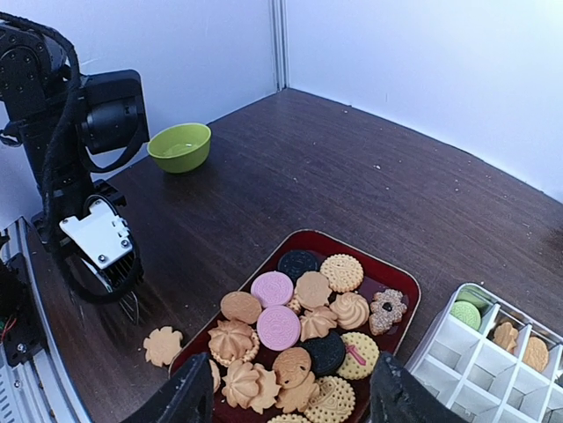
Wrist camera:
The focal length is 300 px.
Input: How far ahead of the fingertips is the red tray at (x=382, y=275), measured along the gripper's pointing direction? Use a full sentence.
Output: Depth-wise, along the approach, the red tray lies in front of the fingers by 7.8 inches.
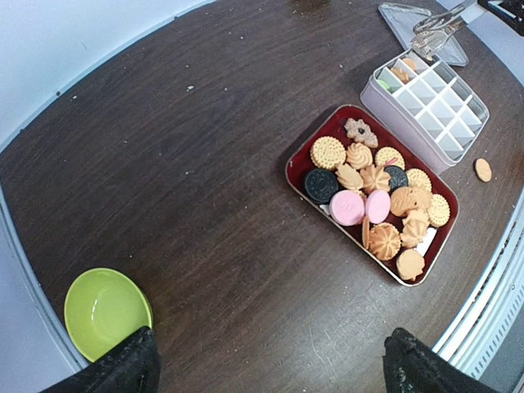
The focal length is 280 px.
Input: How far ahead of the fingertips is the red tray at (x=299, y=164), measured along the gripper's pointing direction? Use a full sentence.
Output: Depth-wise, along the approach, the red tray lies in front of the fingers by 11.1 inches.
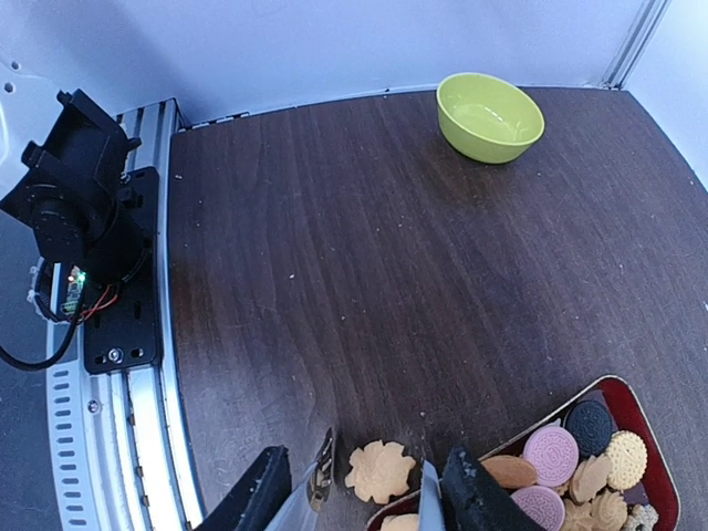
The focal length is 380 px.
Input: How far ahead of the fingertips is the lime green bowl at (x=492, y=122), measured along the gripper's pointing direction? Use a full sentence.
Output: Depth-wise, along the approach, the lime green bowl lies in front of the fingers by 13.5 inches.
